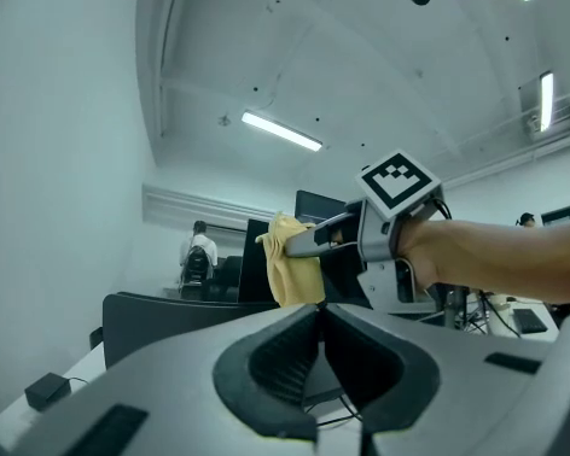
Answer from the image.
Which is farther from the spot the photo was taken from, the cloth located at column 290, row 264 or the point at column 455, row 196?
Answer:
The point at column 455, row 196.
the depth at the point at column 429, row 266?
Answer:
About 0.135 m.
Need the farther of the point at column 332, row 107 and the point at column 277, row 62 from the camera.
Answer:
The point at column 332, row 107.
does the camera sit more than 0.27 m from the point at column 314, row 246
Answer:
No.
